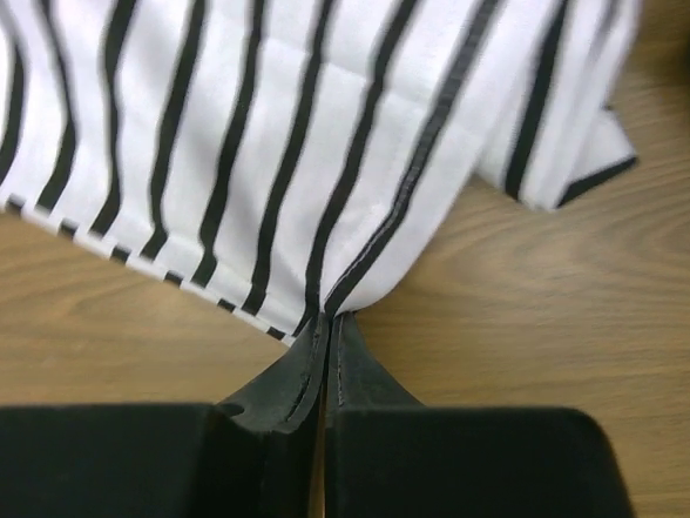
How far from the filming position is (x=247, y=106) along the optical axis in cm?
13.6

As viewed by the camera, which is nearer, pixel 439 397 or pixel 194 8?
pixel 194 8

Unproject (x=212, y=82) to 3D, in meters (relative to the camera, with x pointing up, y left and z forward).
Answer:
(0.051, 0.038, 0.136)

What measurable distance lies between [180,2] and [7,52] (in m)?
0.057

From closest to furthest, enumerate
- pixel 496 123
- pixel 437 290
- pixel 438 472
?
1. pixel 438 472
2. pixel 496 123
3. pixel 437 290

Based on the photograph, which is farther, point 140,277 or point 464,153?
point 140,277

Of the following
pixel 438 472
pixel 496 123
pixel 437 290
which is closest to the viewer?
pixel 438 472

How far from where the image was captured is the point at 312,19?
12.6cm

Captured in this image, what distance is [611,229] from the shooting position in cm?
13.7

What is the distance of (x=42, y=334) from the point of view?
170mm

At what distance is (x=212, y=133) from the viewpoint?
140mm

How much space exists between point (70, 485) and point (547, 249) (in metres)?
0.138

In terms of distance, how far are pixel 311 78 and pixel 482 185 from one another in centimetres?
5.9

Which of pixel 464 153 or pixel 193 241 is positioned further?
pixel 193 241

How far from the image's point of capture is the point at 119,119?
0.467 ft

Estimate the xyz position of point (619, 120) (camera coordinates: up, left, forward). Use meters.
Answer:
(0.039, -0.077, 0.129)

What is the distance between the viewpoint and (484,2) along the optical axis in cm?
11.6

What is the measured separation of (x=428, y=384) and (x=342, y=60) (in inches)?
4.19

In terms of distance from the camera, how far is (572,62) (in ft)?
0.379

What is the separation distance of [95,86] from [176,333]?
0.083 meters

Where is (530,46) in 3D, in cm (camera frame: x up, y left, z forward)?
(5.4, -4.7, 11.6)

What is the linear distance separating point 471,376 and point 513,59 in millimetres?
98

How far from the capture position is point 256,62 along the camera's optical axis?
13.3 centimetres
